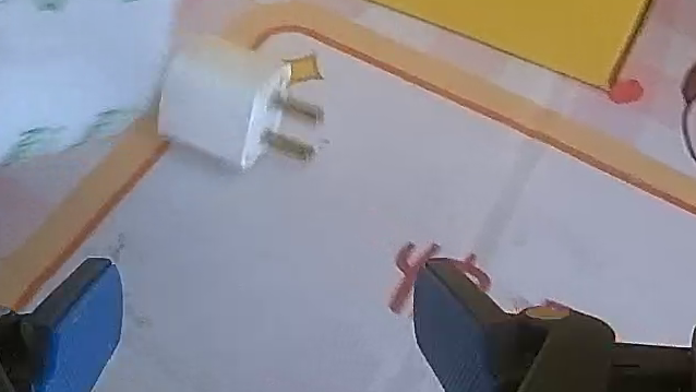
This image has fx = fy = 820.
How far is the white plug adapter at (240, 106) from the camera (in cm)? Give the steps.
Physical size ≈ 3.2 cm
Opposite edges: (222, 165), (258, 54)
Apparent size = √((258 - 222)² + (165 - 54)²) = 117 px
Distance = focal length · physical size / apparent size = 820 · 3.2 / 117 = 22.4 cm
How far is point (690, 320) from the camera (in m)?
0.205
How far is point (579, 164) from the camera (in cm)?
24.3
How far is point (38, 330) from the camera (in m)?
0.098
